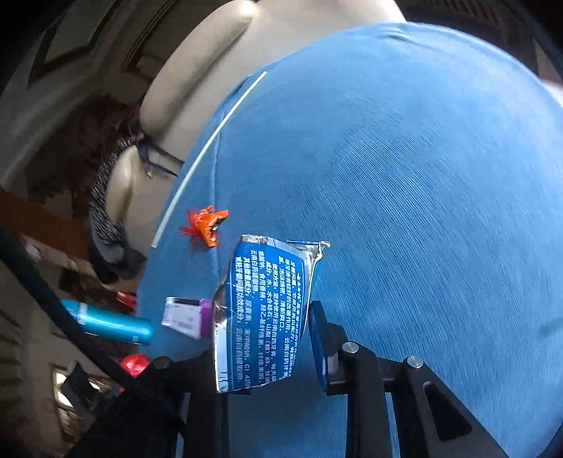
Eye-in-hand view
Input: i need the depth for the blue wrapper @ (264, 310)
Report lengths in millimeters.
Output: about 82 mm
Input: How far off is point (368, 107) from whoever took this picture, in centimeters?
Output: about 15.8 cm
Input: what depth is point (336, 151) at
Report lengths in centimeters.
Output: about 16.9 cm
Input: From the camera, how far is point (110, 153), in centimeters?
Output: about 64.3 cm
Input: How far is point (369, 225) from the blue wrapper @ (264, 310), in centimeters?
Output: about 8.8 cm
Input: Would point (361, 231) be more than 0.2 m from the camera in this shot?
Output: no
